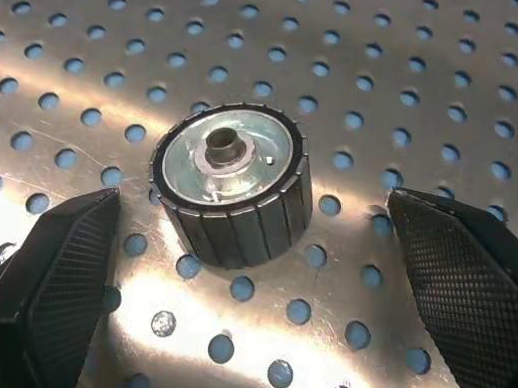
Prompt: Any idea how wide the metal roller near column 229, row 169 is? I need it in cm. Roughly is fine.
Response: 4 cm.

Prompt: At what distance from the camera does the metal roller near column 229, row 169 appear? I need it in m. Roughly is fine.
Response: 0.09 m.

